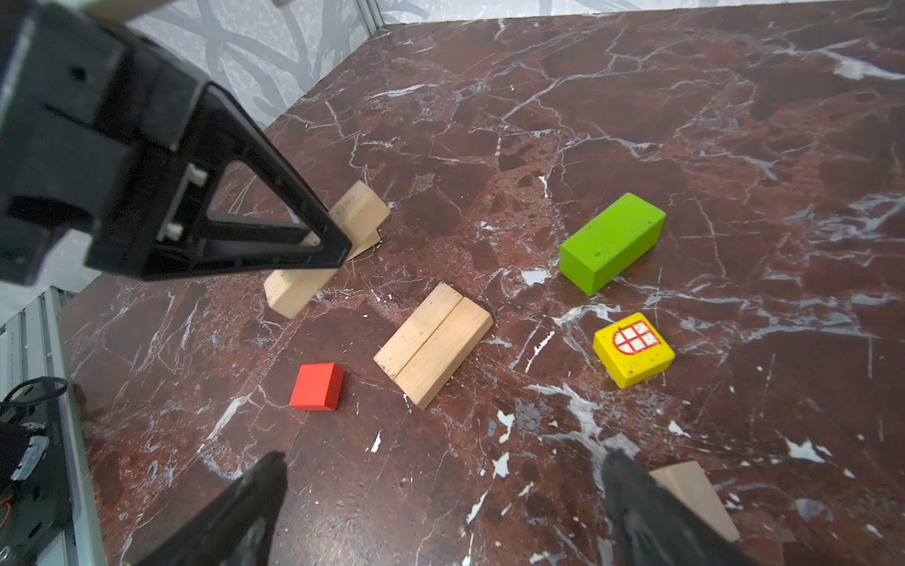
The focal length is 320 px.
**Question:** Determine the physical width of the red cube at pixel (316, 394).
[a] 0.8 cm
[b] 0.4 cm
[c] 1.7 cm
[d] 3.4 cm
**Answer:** [d]

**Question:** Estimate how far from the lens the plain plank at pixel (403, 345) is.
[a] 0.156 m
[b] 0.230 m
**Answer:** [b]

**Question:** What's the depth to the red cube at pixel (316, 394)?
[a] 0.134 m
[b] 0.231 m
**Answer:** [b]

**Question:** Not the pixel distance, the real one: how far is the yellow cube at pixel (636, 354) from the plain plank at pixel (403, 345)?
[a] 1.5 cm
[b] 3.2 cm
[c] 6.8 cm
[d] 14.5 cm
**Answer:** [d]

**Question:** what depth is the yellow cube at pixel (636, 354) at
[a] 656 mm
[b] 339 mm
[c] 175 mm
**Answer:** [c]

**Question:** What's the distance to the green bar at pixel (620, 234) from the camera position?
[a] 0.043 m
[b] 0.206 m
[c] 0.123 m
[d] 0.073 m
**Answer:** [b]

